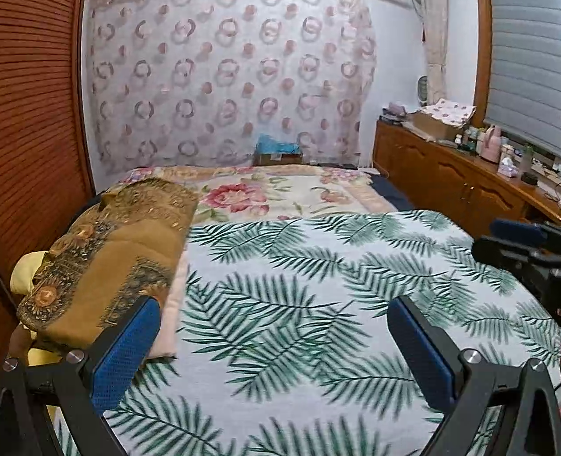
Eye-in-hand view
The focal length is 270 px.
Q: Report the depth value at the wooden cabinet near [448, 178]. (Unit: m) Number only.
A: 1.46
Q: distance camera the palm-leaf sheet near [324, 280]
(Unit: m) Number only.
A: 0.36
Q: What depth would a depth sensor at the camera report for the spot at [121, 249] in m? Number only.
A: 0.27
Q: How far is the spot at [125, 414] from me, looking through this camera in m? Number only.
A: 0.17
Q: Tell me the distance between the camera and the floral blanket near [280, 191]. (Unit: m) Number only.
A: 1.23
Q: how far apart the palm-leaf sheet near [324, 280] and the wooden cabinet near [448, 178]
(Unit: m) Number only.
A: 1.53
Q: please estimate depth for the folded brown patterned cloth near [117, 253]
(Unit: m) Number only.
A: 0.27
